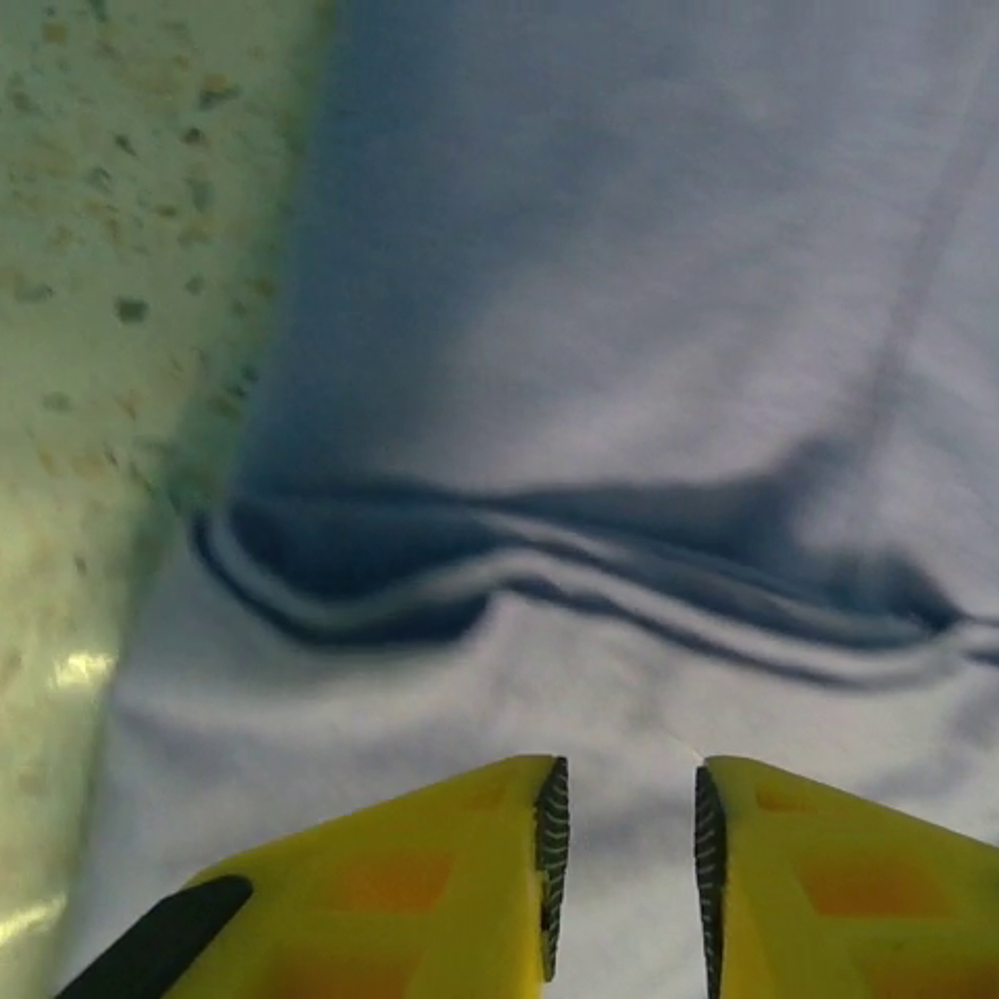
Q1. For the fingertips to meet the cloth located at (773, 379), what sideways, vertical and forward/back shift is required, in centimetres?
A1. Right 2.2cm / up 3.2cm / forward 5.2cm.

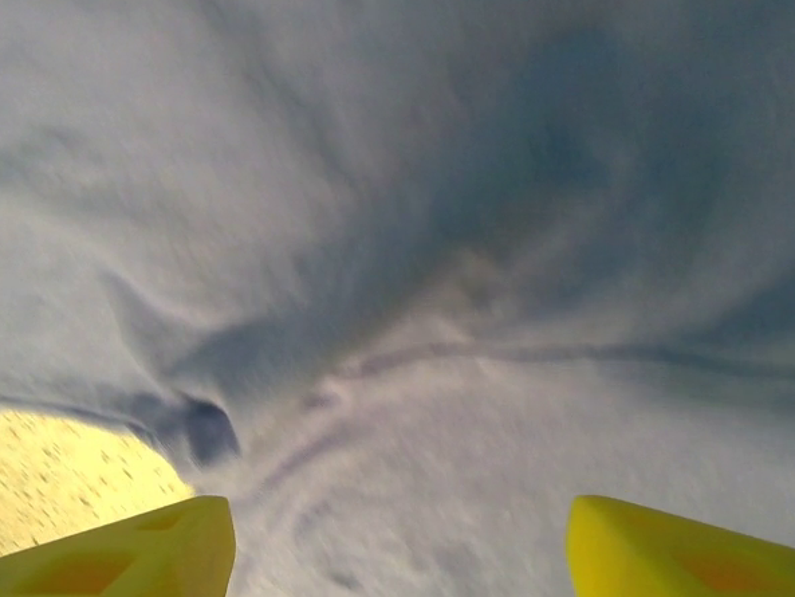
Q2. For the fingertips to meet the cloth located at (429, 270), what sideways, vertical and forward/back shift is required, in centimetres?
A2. Right 0.8cm / up 2.9cm / forward 4.9cm.

